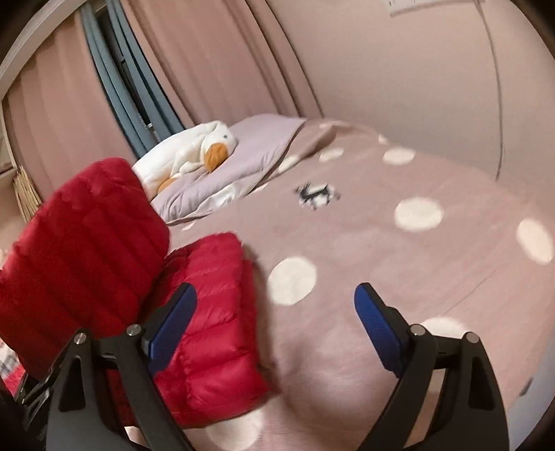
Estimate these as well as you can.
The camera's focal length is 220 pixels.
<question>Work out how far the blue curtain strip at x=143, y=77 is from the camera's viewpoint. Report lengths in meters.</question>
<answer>0.923</answer>
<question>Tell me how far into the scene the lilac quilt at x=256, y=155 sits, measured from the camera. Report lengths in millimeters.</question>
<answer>612</answer>
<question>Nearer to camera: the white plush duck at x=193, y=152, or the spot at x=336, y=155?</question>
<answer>spot at x=336, y=155</answer>
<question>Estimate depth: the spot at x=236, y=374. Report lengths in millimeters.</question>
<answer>136</answer>
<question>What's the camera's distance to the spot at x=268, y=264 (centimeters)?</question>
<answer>30.3</answer>
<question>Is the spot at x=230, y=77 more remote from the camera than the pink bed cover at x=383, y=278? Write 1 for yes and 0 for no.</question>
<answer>1</answer>
